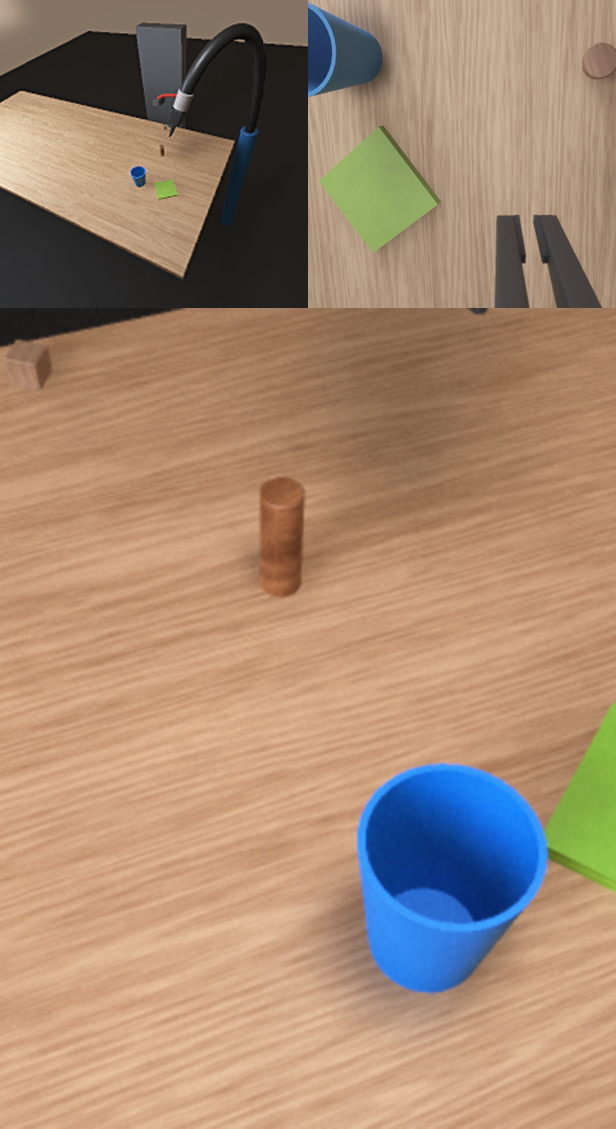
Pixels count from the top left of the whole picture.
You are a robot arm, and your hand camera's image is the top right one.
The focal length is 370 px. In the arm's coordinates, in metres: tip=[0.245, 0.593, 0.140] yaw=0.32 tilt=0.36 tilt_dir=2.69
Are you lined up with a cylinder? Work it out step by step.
Cylinder: pixel (600, 61)
Going straight down, the gripper lands at: (555, 147)
Offset right in the image ≈ 0.029 m
Offset up in the image ≈ 0.066 m
Image right, in the arm's axes = (cos(yaw), sin(yaw)) = (cos(0.32), sin(0.32)) = (0.949, 0.315)
Image up, in the arm's axes = (-sin(yaw), cos(yaw)) = (-0.315, 0.949)
Move = offset right × image right + offset up × image up = 0.029 × (0.949, 0.315) + 0.066 × (-0.315, 0.949) = (0.007, 0.072) m
Target = tip + move = (0.245, 0.593) + (0.007, 0.072) = (0.252, 0.665) m
Length of the move = √(0.007² + 0.072²) = 0.072 m
Lined up (within 0.02 m)? 0.072 ≥ 0.02, so no
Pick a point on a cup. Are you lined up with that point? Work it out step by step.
Cup: pixel (308, 50)
Going straight down, the gripper lands at: (555, 147)
Offset right in the image ≈ -0.205 m
Offset up in the image ≈ 0.081 m
Image right, in the arm's axes = (cos(yaw), sin(yaw)) = (cos(0.32), sin(0.32)) = (0.949, 0.315)
Image up, in the arm's axes = (-sin(yaw), cos(yaw)) = (-0.315, 0.949)
Move = offset right × image right + offset up × image up = -0.205 × (0.949, 0.315) + 0.081 × (-0.315, 0.949) = (-0.220, 0.012) m
Target = tip + move = (0.245, 0.593) + (-0.220, 0.012) = (0.025, 0.605) m
Length of the move = √((-0.220)² + 0.012²) = 0.220 m
Lined up (within 0.02 m)? 0.220 ≥ 0.02, so no
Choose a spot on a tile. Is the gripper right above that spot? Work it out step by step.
Tile: pixel (379, 189)
Going straight down, the gripper lands at: (555, 147)
Offset right in the image ≈ -0.162 m
Offset up in the image ≈ -0.046 m
Image right, in the arm's axes = (cos(yaw), sin(yaw)) = (cos(0.32), sin(0.32)) = (0.949, 0.315)
Image up, in the arm's axes = (-sin(yaw), cos(yaw)) = (-0.315, 0.949)
Move = offset right × image right + offset up × image up = -0.162 × (0.949, 0.315) + (-0.046) × (-0.315, 0.949) = (-0.139, -0.095) m
Target = tip + move = (0.245, 0.593) + (-0.139, -0.095) = (0.106, 0.498) m
Length of the move = √((-0.139)² + (-0.095)²) = 0.168 m
Lined up (within 0.02 m)? 0.168 ≥ 0.02, so no
